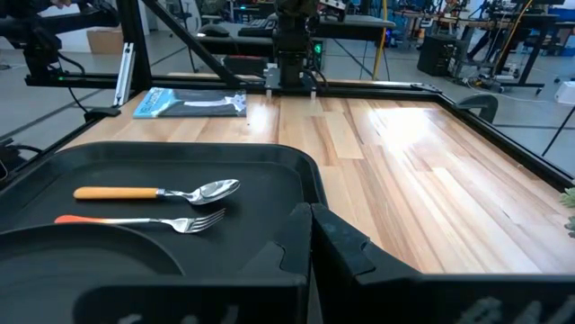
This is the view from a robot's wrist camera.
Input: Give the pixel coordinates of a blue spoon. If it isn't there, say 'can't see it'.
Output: can't see it
